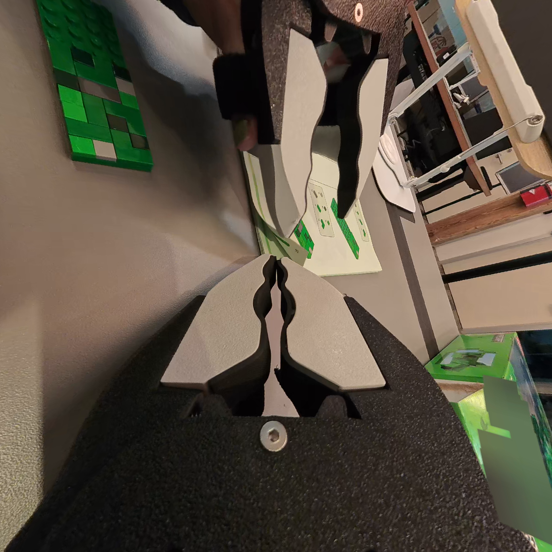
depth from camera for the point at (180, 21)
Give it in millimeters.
169 mm
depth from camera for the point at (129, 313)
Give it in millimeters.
101 mm
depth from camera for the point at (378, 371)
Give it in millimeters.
67 mm
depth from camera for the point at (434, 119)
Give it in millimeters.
1407 mm
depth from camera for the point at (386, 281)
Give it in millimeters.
287 mm
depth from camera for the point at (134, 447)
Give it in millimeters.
47 mm
